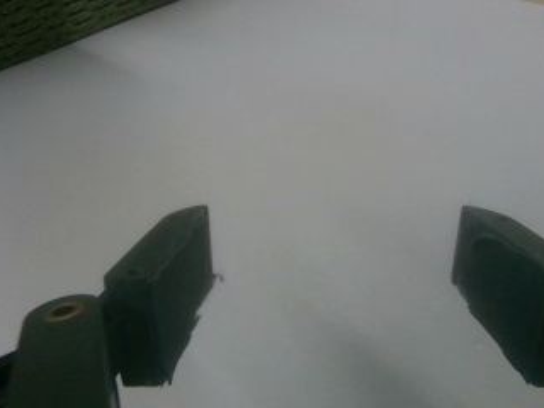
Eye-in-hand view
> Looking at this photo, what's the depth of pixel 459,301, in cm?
14.7 centimetres from the camera.
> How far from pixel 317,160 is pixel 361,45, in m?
My estimate is 0.151 metres.
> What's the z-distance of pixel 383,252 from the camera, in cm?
Looks like 16.9 centimetres.
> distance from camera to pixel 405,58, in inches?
Somewhere near 11.2 inches.
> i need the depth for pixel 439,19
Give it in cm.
Close to 32.4 centimetres.
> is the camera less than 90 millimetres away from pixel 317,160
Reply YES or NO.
NO.
